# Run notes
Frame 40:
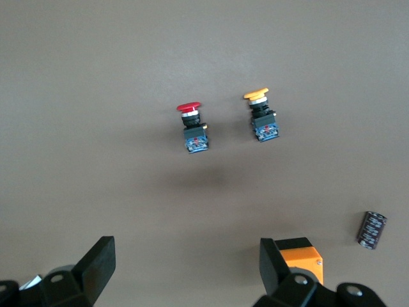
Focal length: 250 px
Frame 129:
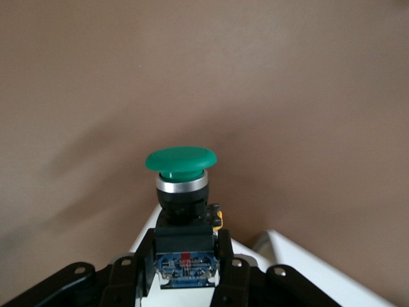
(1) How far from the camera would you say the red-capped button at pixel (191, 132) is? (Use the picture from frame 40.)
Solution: 15.4 inches
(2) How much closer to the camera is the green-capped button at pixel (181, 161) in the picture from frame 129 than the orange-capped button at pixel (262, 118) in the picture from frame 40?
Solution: 10.2 inches
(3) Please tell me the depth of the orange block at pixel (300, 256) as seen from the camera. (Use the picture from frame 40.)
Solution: 16.3 inches
